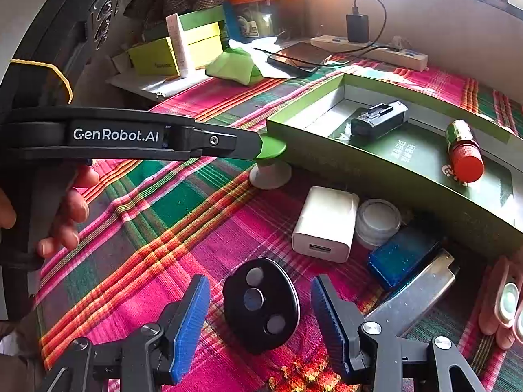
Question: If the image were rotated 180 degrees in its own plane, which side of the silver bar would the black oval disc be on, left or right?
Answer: right

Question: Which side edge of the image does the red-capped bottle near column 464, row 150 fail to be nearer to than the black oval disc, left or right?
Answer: left

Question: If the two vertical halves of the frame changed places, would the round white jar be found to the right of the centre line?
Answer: no

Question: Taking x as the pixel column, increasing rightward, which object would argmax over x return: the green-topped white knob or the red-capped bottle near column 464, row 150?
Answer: the red-capped bottle

